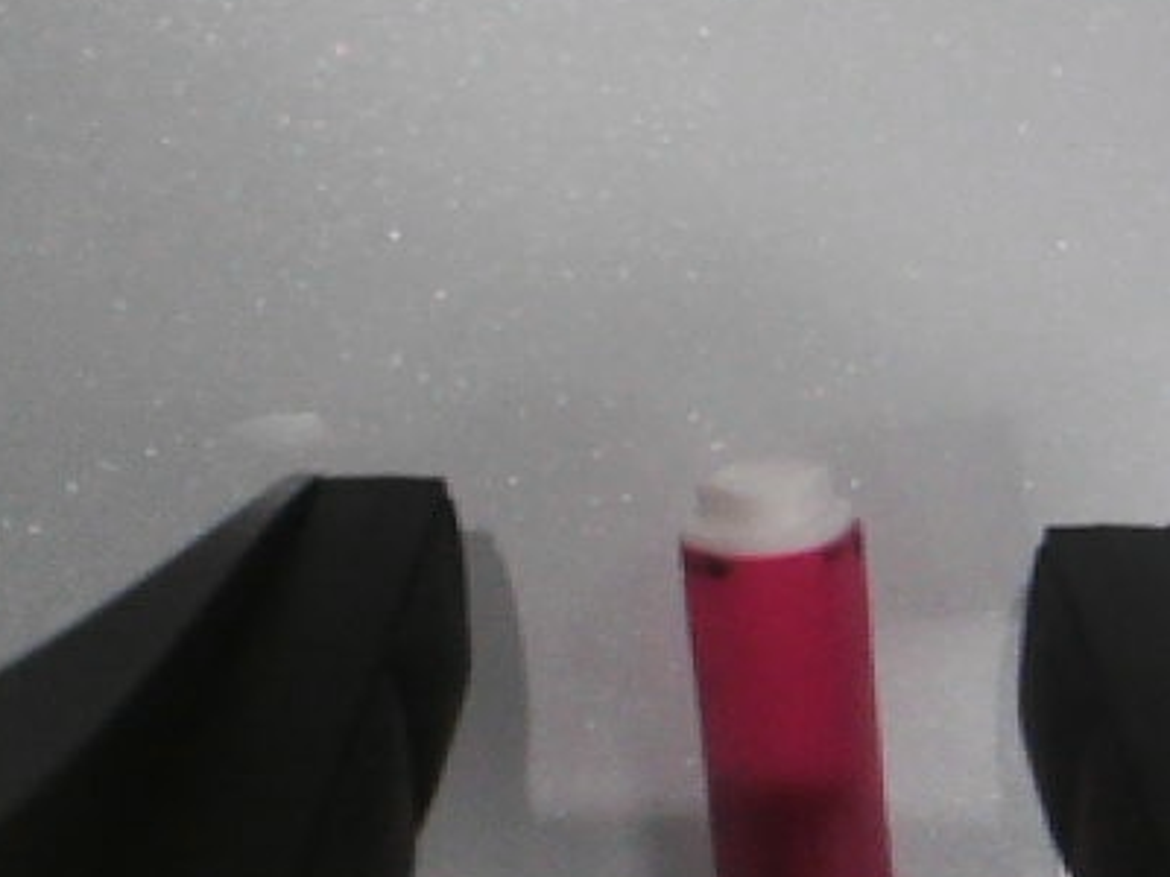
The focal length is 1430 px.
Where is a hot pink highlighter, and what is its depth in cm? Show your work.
Position in the image: (773, 545)
Edges: (707, 771), (879, 753)
Apparent span = sqrt((879 - 707)^2 + (771 - 753)^2) = 173 px
Actual span ≈ 1.4 cm
Depth = focal length * actual span / apparent span = 1430 * 1.4 / 173 = 11.6 cm
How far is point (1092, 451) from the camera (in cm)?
13.2
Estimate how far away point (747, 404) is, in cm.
12.8
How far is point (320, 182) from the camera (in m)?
0.123
